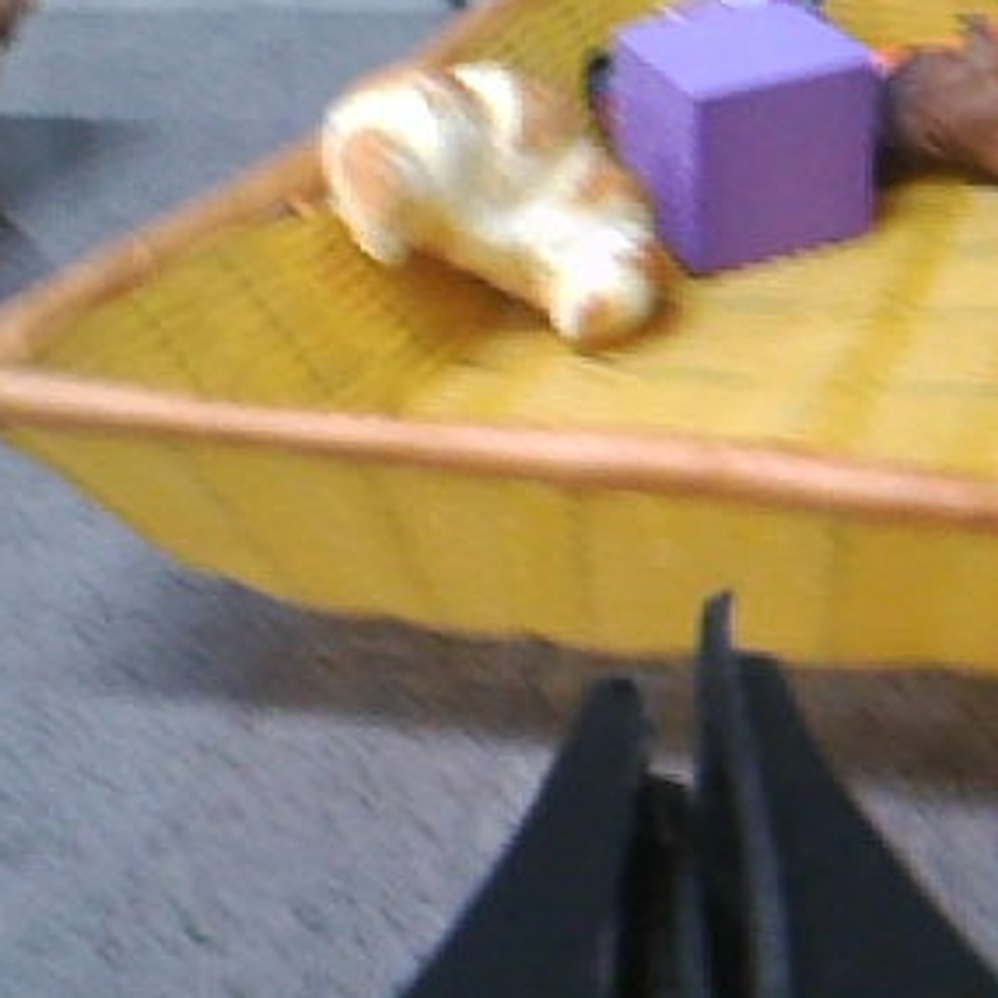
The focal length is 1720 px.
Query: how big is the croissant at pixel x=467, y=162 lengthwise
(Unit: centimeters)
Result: 10.0 cm.
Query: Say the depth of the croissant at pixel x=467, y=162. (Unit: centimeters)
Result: 45.2 cm.
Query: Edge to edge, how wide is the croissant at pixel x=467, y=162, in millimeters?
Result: 56 mm.
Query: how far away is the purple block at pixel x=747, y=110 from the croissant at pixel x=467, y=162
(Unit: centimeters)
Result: 8.2 cm.
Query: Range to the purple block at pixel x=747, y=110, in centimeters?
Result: 48.1 cm.
